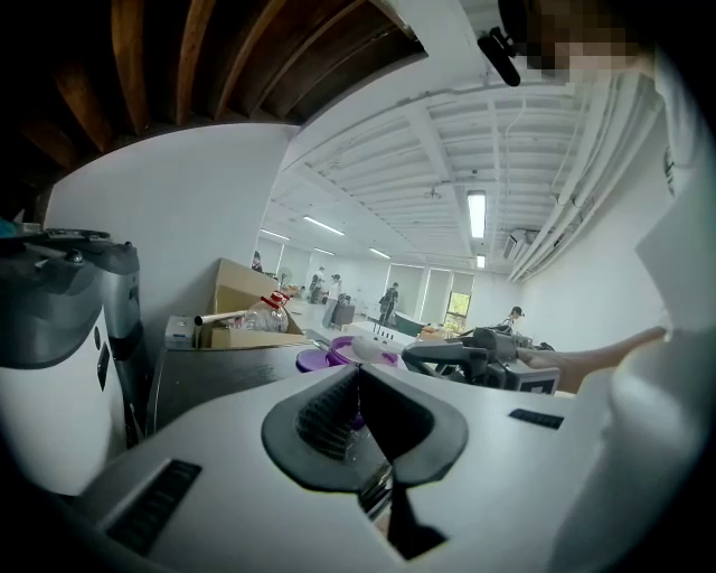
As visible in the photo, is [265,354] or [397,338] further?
[397,338]

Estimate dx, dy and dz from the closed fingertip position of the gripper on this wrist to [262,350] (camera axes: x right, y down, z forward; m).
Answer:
(-0.346, 0.193, 0.432)

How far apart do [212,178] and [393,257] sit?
161.71 inches

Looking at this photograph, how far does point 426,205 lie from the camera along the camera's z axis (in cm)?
247.5

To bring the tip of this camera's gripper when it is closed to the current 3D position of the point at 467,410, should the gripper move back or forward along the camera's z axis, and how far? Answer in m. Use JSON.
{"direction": "back", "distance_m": 0.061}

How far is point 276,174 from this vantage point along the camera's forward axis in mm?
1298

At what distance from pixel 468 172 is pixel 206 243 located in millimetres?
2568

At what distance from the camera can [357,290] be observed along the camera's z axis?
4.600 meters

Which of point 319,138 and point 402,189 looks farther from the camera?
point 402,189

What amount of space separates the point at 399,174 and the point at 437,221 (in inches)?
55.34

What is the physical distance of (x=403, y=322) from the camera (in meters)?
4.575

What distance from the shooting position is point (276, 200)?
11.241 ft

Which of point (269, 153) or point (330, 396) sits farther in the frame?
point (269, 153)

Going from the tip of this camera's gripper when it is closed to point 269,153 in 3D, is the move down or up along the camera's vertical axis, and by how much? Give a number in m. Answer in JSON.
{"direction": "up", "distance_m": 1.176}

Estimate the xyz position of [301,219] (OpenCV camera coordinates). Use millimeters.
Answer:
(-1352, -1553, 3948)

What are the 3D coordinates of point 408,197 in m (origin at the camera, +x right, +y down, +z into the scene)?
(0.819, -1.327, 2.417)

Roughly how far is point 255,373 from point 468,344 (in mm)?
517

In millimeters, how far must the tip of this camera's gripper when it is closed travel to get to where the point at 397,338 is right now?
3160

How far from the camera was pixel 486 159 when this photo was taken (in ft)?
3.984

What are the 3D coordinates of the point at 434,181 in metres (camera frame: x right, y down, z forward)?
(0.993, -1.279, 1.855)

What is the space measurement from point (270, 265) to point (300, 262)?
930 mm

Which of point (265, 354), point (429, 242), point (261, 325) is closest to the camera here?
point (265, 354)

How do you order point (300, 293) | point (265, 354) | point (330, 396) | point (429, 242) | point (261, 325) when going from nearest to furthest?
point (330, 396) < point (265, 354) < point (261, 325) < point (429, 242) < point (300, 293)

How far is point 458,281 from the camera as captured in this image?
3930 millimetres

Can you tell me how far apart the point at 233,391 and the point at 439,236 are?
418.2 cm

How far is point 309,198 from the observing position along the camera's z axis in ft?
10.160

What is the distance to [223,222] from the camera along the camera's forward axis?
3.493ft
